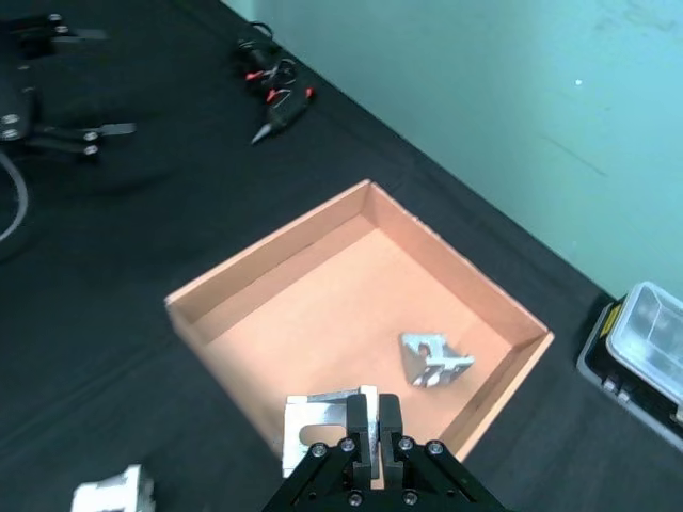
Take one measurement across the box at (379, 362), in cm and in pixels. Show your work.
Physical size ≈ 20.2 cm
Opposite edges: (244, 249), (475, 443)
Size in the image = √((475 − 244)² + (443 − 249)²) = 302 px
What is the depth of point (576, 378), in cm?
34.6
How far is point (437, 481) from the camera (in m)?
0.12
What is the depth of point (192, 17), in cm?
56.6
